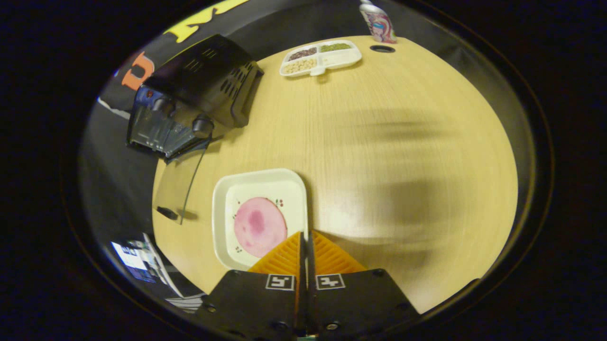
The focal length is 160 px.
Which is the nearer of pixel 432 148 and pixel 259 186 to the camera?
pixel 432 148

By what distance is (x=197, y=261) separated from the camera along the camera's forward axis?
0.701 feet

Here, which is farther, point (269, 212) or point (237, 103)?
point (237, 103)

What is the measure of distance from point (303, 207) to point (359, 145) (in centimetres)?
9.1

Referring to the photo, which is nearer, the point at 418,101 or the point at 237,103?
the point at 418,101

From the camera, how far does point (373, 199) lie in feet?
0.433

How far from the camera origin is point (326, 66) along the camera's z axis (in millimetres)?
183

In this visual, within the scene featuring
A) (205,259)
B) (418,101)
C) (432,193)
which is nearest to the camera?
(432,193)

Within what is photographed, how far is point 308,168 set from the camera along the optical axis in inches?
6.54

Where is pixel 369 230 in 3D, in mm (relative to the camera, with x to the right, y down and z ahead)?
(61, 60, 125)

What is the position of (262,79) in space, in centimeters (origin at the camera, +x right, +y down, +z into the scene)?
(-9.1, -23.3, 26.4)

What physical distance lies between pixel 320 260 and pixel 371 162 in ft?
0.363

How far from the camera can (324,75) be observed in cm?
19.8

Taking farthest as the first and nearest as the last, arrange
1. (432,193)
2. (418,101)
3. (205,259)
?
(205,259) > (418,101) > (432,193)

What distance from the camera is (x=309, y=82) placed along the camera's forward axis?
20.4cm

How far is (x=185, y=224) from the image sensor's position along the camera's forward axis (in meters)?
0.251

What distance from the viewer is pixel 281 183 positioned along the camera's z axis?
171 mm

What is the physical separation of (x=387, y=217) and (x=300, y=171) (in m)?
0.105

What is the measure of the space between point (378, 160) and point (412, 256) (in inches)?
4.67

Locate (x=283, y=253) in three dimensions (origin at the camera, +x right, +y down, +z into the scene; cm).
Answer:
(-1.6, 6.9, 10.2)

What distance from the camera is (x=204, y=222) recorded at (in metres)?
0.220

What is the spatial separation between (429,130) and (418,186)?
2.96 inches

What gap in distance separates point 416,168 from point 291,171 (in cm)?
12.8
